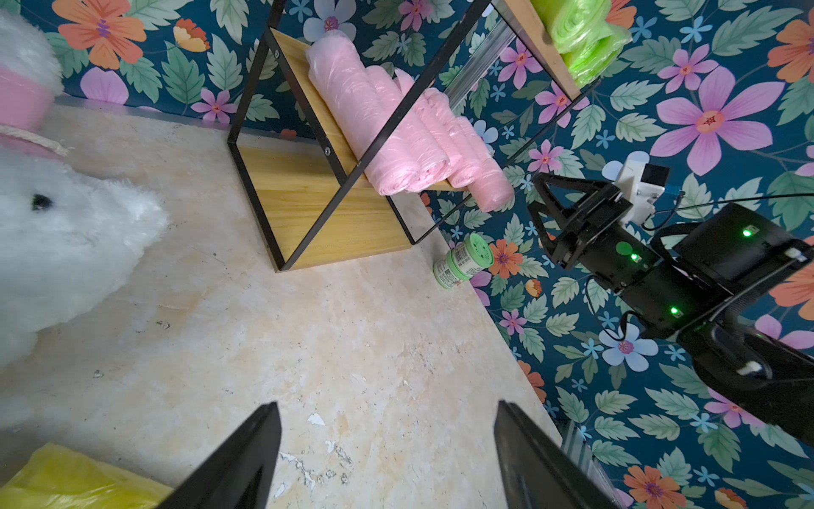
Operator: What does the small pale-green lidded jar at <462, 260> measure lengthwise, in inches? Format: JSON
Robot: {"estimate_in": 4.8}
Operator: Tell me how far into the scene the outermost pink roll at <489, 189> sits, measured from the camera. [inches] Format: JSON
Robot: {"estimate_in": 16.5}
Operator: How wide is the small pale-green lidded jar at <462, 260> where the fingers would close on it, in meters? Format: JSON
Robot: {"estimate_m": 0.063}
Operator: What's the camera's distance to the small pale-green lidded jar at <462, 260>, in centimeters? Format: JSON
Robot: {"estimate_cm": 54.4}
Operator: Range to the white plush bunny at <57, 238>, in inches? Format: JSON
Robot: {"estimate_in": 7.3}
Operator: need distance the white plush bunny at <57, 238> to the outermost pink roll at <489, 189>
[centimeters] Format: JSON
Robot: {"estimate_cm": 43.6}
